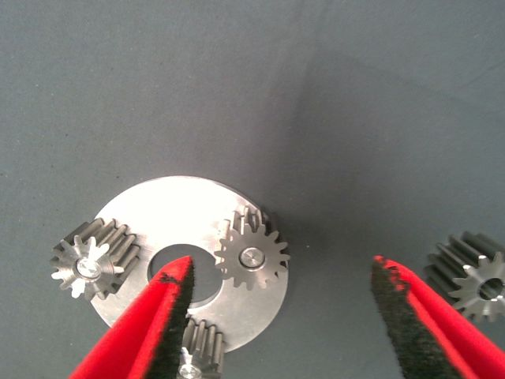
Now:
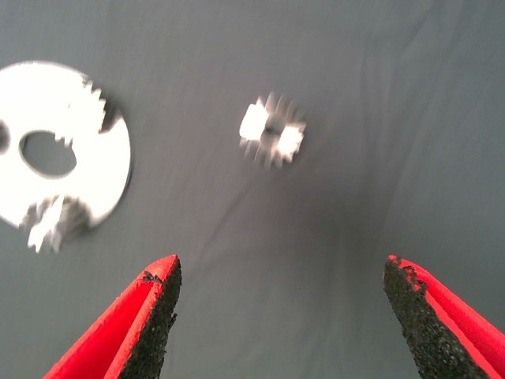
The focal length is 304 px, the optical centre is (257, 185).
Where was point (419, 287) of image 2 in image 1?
on the gripper
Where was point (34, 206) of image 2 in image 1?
hidden
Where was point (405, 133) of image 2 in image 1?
out of view
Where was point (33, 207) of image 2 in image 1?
hidden
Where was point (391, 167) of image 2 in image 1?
out of view
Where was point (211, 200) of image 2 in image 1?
[374, 327]
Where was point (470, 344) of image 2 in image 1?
on the gripper
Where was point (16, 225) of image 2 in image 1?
hidden
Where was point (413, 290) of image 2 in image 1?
on the gripper
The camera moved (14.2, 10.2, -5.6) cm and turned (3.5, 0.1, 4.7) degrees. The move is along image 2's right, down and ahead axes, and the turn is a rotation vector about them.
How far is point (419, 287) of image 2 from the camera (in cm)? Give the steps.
Match in image 1: it moves with the camera, so can't triangulate
Depth: about 7.7 cm
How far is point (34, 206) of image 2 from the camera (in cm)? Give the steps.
Match in image 1: hidden, so can't triangulate
Depth: about 26.8 cm
